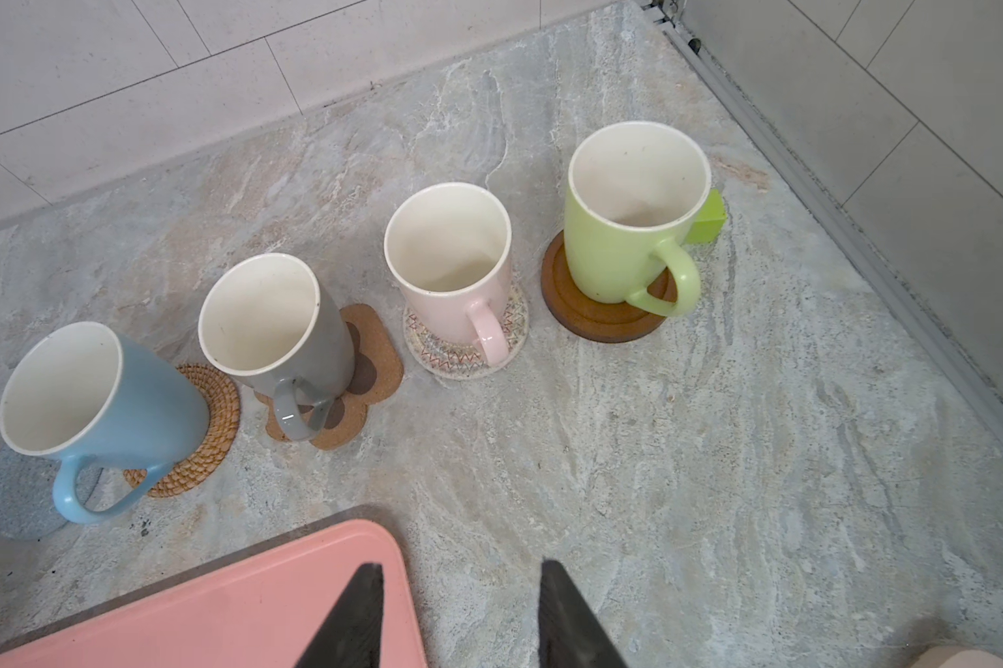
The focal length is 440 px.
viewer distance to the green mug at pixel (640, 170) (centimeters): 30.7
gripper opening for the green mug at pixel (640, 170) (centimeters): 7.4
